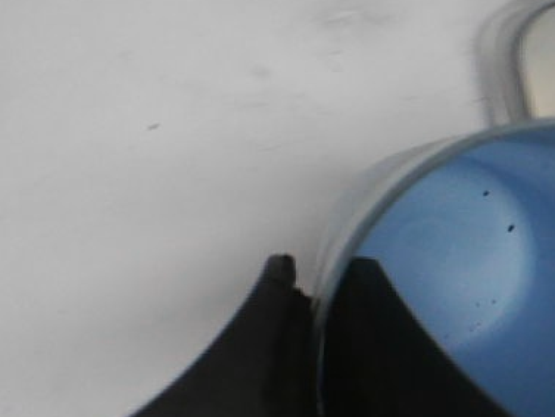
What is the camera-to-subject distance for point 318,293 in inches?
4.87

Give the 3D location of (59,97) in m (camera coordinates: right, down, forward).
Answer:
(-0.089, -0.046, 0.301)

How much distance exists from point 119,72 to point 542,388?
20.6cm

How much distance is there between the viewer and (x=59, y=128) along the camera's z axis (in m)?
0.30

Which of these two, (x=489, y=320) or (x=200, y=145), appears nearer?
(x=489, y=320)

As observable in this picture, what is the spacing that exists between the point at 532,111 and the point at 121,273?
17.2cm

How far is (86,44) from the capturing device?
0.987 feet

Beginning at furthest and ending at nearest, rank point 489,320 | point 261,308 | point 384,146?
1. point 384,146
2. point 489,320
3. point 261,308

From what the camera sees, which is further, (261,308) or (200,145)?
(200,145)

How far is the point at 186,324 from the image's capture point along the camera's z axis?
0.980ft

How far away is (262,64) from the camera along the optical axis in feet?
0.98

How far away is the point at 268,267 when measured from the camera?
0.420 feet

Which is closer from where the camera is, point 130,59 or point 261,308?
point 261,308

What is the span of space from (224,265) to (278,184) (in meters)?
0.04

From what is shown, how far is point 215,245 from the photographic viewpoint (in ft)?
0.98

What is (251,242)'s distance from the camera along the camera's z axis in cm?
29.8

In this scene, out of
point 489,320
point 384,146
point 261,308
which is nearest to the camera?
point 261,308

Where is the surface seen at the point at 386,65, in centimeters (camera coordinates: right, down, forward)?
(4.6, -6.0, 29.6)

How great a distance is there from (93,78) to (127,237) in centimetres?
6.7

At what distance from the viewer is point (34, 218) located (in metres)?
0.30

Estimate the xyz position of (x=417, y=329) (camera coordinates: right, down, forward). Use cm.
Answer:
(1.9, 1.6, 9.9)

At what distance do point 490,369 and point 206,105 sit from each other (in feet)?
0.54

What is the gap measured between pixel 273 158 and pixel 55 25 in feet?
0.34
